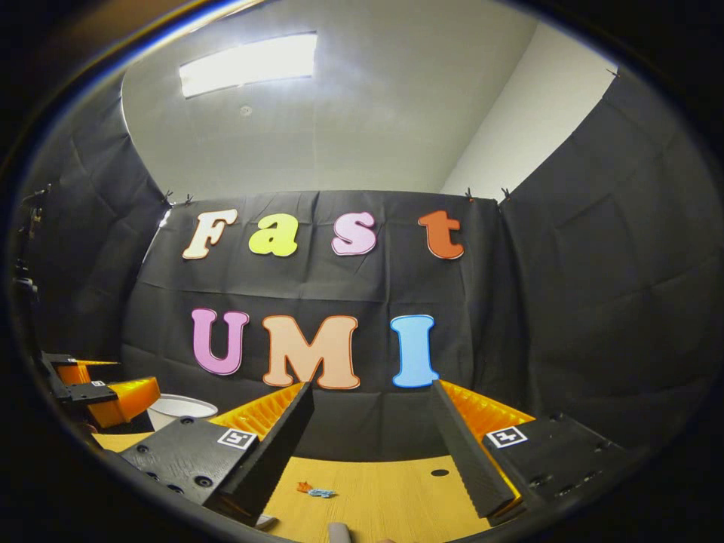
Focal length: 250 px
<question>Which one is farther, camera-wise: the surface at (401, 425) or the surface at (508, 301)? Reply in plain English.</question>
<answer>Looks like the surface at (508, 301).</answer>
<question>How far do you reckon the surface at (433, 444) is from the surface at (370, 335)? A rough figure will do. Reply in plain English.</question>
<answer>The distance is about 53 centimeters.</answer>
<question>Checking: how far is the surface at (375, 367) from my camera right now? A rough figure will do. Reply in plain English.</question>
<answer>About 79 centimeters.</answer>
<question>How far away does the surface at (426, 299) sit from the point where this was shot? A rough figure will do. Reply in plain English.</question>
<answer>96 centimeters from the camera.</answer>
<question>In the actual world, the surface at (391, 424) is how far from the surface at (375, 367)? A rough figure will do. Reply in plain English.</question>
<answer>25 centimeters or so.</answer>
<question>Which of the surface at (370, 335) and the surface at (391, 424) is the camera farther from? Reply in plain English.</question>
<answer>The surface at (370, 335) is the farther one.</answer>
<question>please estimate depth for the surface at (433, 444)
A rough figure will do. Reply in plain English.</question>
<answer>I'd say 62 centimeters.</answer>
